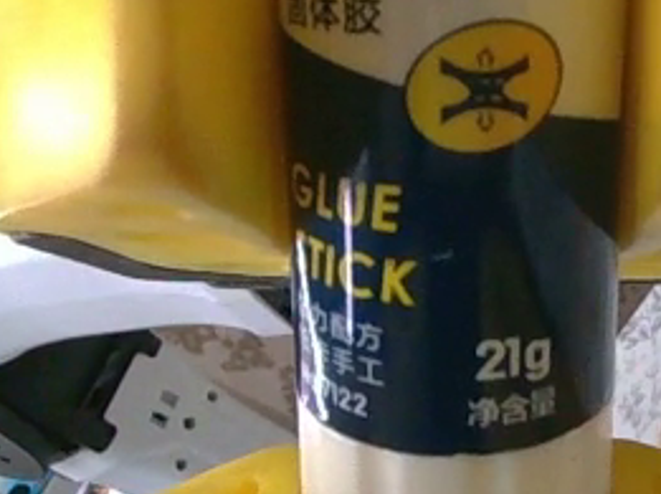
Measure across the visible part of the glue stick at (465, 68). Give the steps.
Real span ~ 2.2 cm
Edge pixels: (287, 68), (621, 68)
Span in pixels = 621 - 287 = 334 px
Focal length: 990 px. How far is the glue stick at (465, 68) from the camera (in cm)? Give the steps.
Distance from the camera = focal length * real span / span in pixels = 990 * 2.2 / 334 = 6.5 cm
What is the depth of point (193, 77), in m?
0.053
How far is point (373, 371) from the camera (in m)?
0.067
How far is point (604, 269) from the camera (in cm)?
6.9
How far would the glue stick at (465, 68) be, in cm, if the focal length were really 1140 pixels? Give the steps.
Distance from the camera = focal length * real span / span in pixels = 1140 * 2.2 / 334 = 7.5 cm
